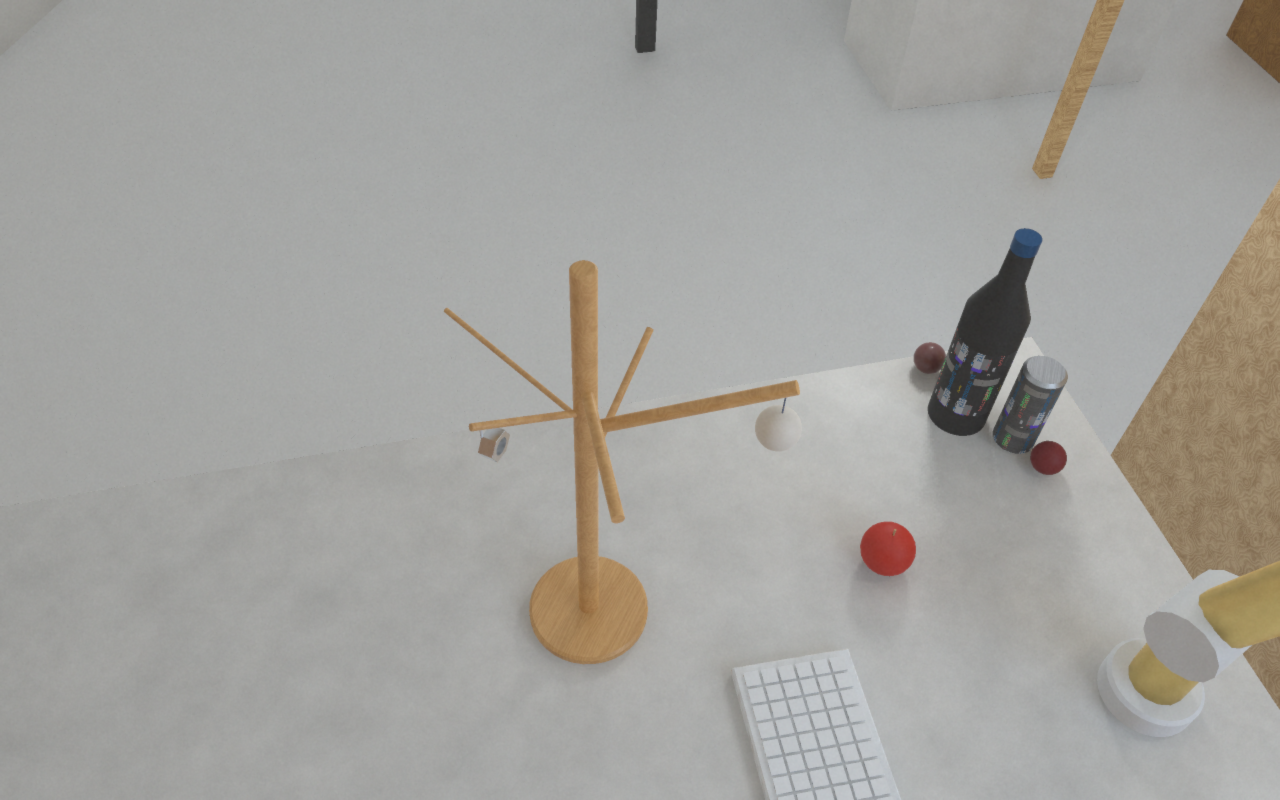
The distance from the camera to the spot at pixel [1160, 701] is one hundred seven centimetres.
Of the two, the nut @ [494, 444] and the ball @ [929, 357], the one nearest the camera is the nut.
Of the spot at pixel [743, 694] and the can @ [1029, 404], the more remote from the camera is the can @ [1029, 404].
The range from the camera to the spot at pixel [810, 665] is one hundred eleven centimetres.
The photo places the spot at pixel [873, 241] at a depth of two hundred fifty-seven centimetres.
The distance between the camera and the spot at pixel [1074, 395] comes out to two hundred twenty-six centimetres.
